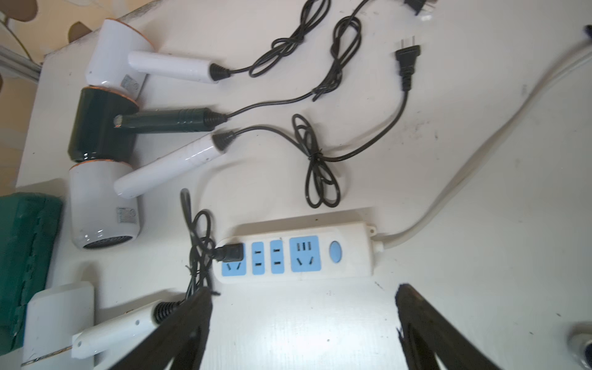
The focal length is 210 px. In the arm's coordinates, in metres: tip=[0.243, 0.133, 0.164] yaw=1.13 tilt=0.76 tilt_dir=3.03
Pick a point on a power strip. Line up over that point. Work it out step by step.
Power strip: pixel (327, 252)
Where the gripper would land: (337, 266)
Error right in the picture ≈ -0.009 m
Error up in the picture ≈ 0.014 m
Picture right, in the arm's axes = (cos(yaw), sin(yaw)) = (cos(1.13), sin(1.13)) = (0.427, 0.904)
Picture up, in the arm's axes = (-sin(yaw), cos(yaw)) = (-0.904, 0.427)
Move = error right × picture right + error up × picture up = -0.009 × (0.427, 0.904) + 0.014 × (-0.904, 0.427) = (-0.016, -0.002) m
Goal = tip + move = (0.243, 0.133) + (-0.016, -0.002) = (0.227, 0.131) m
Length of the move = √((-0.016)² + (-0.002)²) = 0.016 m
Lined up already (within 0.02 m)? 0.016 < 0.02, so yes
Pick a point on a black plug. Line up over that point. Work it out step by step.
Black plug: pixel (231, 252)
Where the gripper would land: (337, 266)
Error right in the picture ≈ -0.121 m
Error up in the picture ≈ 0.011 m
Picture right, in the arm's axes = (cos(yaw), sin(yaw)) = (cos(1.13), sin(1.13)) = (0.427, 0.904)
Picture up, in the arm's axes = (-sin(yaw), cos(yaw)) = (-0.904, 0.427)
Move = error right × picture right + error up × picture up = -0.121 × (0.427, 0.904) + 0.011 × (-0.904, 0.427) = (-0.062, -0.105) m
Goal = tip + move = (0.243, 0.133) + (-0.062, -0.105) = (0.181, 0.028) m
Length of the move = √((-0.062)² + (-0.105)²) = 0.122 m
Lined up already (within 0.02 m)? 0.122 ≥ 0.02, so no
